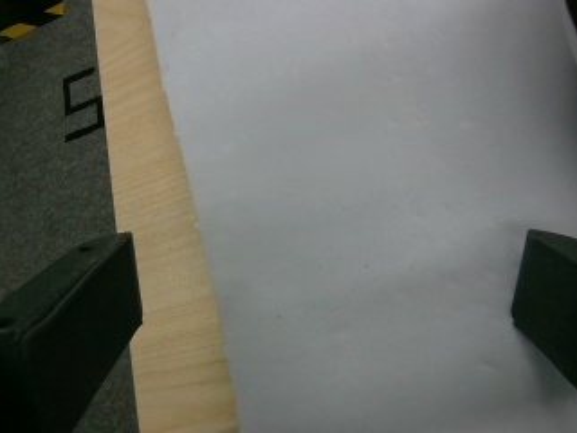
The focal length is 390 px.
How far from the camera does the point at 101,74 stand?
0.174m

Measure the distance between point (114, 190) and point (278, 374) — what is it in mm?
99

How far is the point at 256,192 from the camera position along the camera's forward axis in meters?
0.118

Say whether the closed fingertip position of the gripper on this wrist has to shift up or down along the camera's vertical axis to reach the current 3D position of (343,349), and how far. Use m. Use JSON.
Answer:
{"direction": "down", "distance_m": 0.028}

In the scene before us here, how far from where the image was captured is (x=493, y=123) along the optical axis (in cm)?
10.6

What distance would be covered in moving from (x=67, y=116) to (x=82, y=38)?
0.240 meters

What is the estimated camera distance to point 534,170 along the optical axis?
100 mm

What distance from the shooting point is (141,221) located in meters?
0.148

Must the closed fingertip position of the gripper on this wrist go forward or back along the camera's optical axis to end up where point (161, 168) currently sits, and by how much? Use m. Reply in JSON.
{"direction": "forward", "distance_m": 0.039}

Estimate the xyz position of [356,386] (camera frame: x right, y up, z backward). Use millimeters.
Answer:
(17, -43, -98)

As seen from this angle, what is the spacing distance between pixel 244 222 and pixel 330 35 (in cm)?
6.7

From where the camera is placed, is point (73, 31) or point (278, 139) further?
point (73, 31)

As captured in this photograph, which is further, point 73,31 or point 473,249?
point 73,31

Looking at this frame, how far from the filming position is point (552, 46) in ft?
0.352

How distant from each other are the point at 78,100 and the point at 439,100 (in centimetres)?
112.4

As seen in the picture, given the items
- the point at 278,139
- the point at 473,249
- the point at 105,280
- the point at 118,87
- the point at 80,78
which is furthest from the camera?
the point at 80,78

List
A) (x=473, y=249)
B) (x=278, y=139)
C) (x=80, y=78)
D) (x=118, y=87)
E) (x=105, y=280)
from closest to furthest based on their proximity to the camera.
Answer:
(x=105, y=280), (x=473, y=249), (x=278, y=139), (x=118, y=87), (x=80, y=78)

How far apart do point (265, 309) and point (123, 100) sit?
0.114 metres

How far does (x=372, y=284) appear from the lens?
4.05 inches

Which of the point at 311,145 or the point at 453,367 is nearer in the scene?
the point at 453,367

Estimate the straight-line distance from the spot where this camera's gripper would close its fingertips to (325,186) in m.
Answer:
0.015

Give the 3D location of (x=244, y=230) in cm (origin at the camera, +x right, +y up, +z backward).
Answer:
(-1.3, -0.4, -11.6)

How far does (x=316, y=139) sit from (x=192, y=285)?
0.215 ft

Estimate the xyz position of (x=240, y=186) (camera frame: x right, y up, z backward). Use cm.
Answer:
(-1.5, 0.9, -12.0)

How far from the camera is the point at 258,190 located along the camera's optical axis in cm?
11.8

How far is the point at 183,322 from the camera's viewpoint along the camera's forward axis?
133 mm

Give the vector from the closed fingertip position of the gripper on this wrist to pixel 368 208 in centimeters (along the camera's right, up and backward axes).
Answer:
(1.1, 0.9, 0.4)
